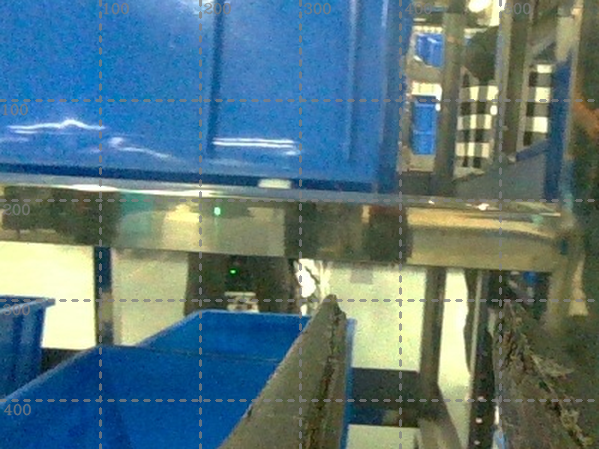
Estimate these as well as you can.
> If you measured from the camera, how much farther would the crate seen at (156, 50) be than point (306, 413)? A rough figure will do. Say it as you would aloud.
Thirty-four centimetres
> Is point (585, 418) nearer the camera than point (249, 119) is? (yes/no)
Yes
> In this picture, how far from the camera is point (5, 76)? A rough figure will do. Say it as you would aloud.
Forty-three centimetres
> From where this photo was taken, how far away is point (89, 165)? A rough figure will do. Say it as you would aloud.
Forty-three centimetres
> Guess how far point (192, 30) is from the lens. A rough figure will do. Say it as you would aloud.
Forty centimetres
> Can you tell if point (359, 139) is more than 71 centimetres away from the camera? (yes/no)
No
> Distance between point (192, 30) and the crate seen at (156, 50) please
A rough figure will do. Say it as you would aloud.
Three centimetres
